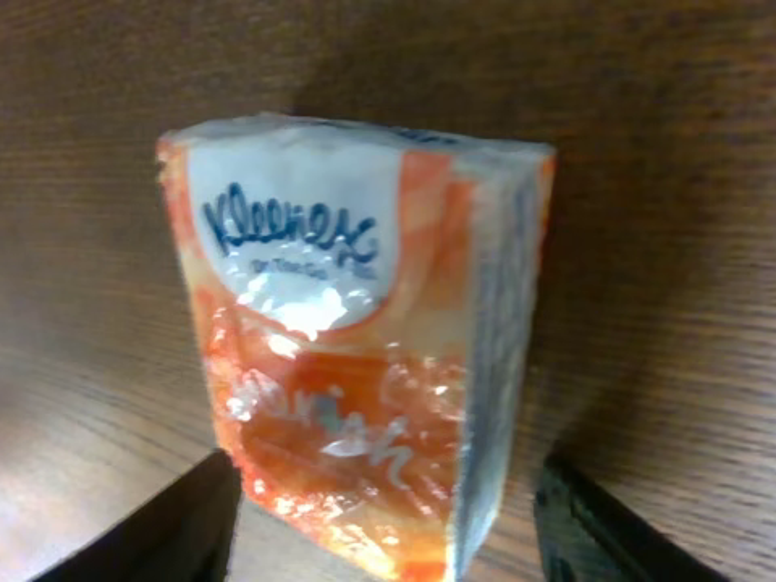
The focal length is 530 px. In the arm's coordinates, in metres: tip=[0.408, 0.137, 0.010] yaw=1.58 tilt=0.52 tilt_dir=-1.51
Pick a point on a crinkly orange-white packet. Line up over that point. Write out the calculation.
Crinkly orange-white packet: at (358, 227)
Where the gripper would land: (382, 482)
Offset right in the picture ~ 0.002 m
Offset up in the picture ~ 0.052 m
Picture right, in the arm's axes = (cos(yaw), sin(yaw)) = (cos(1.58), sin(1.58)) = (-0.009, 1.000)
Picture up, in the arm's axes = (-sin(yaw), cos(yaw)) = (-1.000, -0.009)
Move = offset right * picture right + offset up * picture up = 0.002 * (-0.009, 1.000) + 0.052 * (-1.000, -0.009) = (-0.052, 0.002) m
Goal = tip + move = (0.408, 0.137) + (-0.052, 0.002) = (0.356, 0.139) m
Distance to move = sqrt((-0.052)**2 + 0.002**2) = 0.052 m
Already lined up (within 0.02 m)? 0.052 >= 0.02, so no
